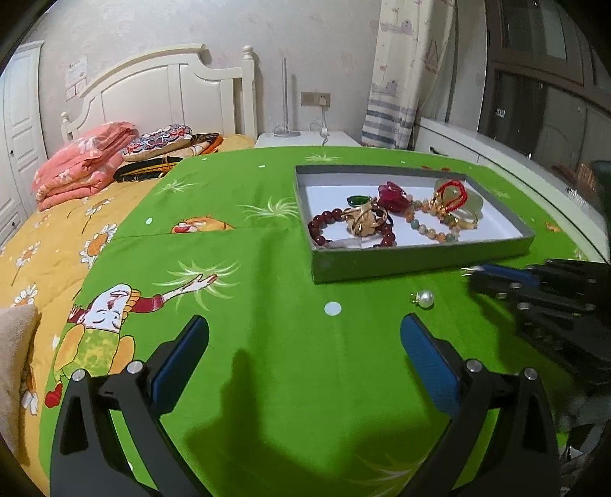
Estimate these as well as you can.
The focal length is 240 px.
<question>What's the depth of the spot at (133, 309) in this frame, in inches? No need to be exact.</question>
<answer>~6 inches.</answer>
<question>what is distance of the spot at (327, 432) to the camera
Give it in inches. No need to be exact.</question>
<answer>~4 inches.</answer>
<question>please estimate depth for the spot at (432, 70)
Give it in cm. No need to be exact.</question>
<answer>~65 centimeters.</answer>
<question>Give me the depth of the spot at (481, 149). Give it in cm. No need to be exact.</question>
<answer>~52 centimeters.</answer>
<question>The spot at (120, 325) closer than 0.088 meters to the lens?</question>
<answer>No.</answer>
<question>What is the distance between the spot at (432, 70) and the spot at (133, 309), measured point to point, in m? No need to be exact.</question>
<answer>~1.16 meters.</answer>
